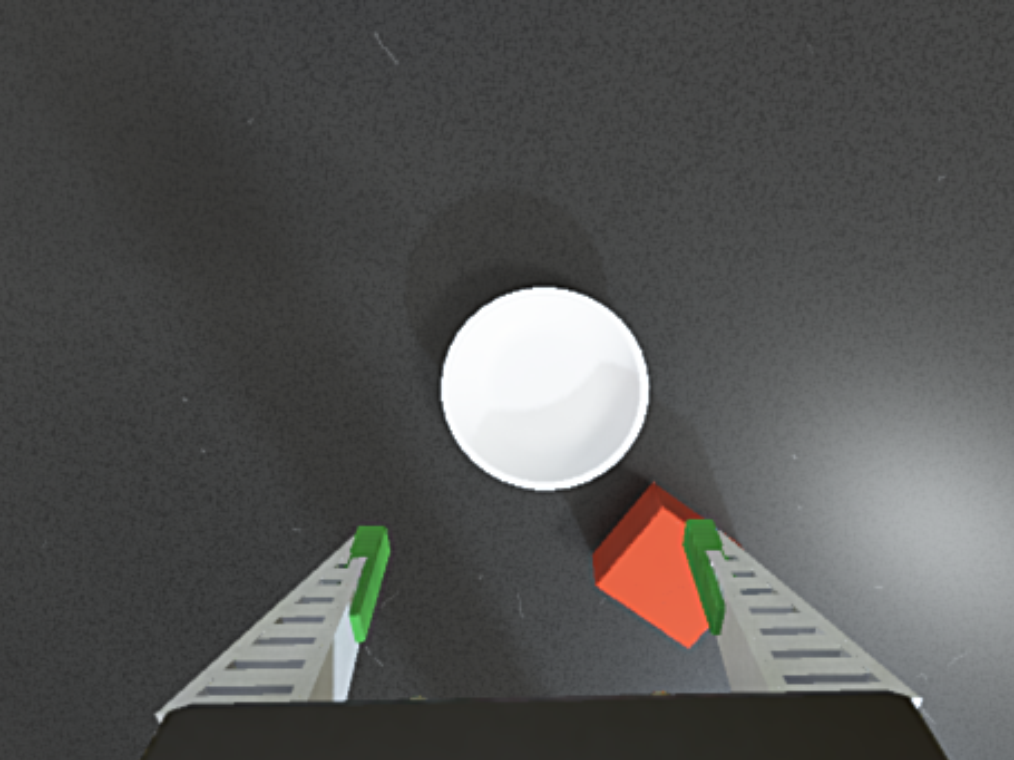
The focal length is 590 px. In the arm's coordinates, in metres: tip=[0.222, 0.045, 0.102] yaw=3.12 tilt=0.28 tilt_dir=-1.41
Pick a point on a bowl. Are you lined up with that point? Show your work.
Bowl: at (544, 388)
Where the gripper would land: (548, 402)
Offset right in the image: about -0.001 m
Offset up in the image: about 0.006 m
Image right, in the arm's axes = (cos(yaw), sin(yaw)) = (cos(3.12), sin(3.12)) = (-1.000, 0.022)
Image up, in the arm's axes = (-sin(yaw), cos(yaw)) = (-0.022, -1.000)
Move = offset right * image right + offset up * image up = -0.001 * (-1.000, 0.022) + 0.006 * (-0.022, -1.000) = (0.001, -0.006) m
Target = tip + move = (0.222, 0.045) + (0.001, -0.006) = (0.223, 0.039) m
Distance to move = sqrt(0.001^2 + (-0.006)^2) = 0.006 m
Lined up (within 0.02 m)? 0.006 < 0.02, so yes
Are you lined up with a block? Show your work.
Block: at (654, 564)
Where the gripper would land: (548, 402)
Offset right in the image: about 0.045 m
Offset up in the image: about -0.067 m
Image right, in the arm's axes = (cos(yaw), sin(yaw)) = (cos(3.12), sin(3.12)) = (-1.000, 0.022)
Image up, in the arm's axes = (-sin(yaw), cos(yaw)) = (-0.022, -1.000)
Move = offset right * image right + offset up * image up = 0.045 * (-1.000, 0.022) + (-0.067) * (-0.022, -1.000) = (-0.044, 0.068) m
Target = tip + move = (0.222, 0.045) + (-0.044, 0.068) = (0.178, 0.113) m
Distance to move = sqrt((-0.044)^2 + 0.068^2) = 0.081 m
Lined up (within 0.02 m)? 0.081 >= 0.02, so no
